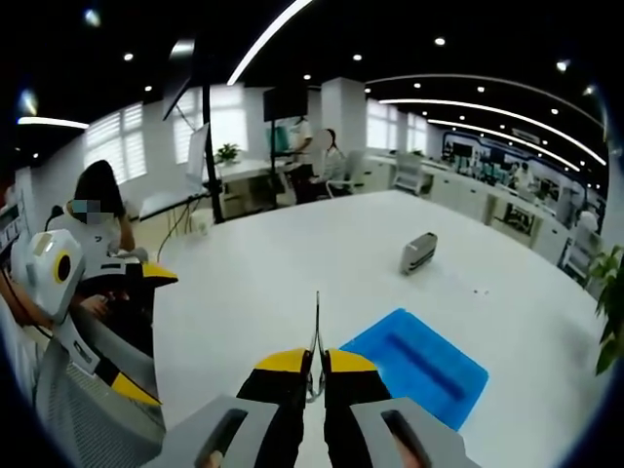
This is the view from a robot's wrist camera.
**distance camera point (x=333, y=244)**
approximately 0.53 meters

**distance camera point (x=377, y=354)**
approximately 0.25 meters

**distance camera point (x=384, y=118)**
approximately 4.67 meters

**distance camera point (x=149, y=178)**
approximately 3.03 meters

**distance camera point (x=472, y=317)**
approximately 0.29 meters

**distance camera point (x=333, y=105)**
approximately 3.41 meters

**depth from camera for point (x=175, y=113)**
approximately 2.76 meters

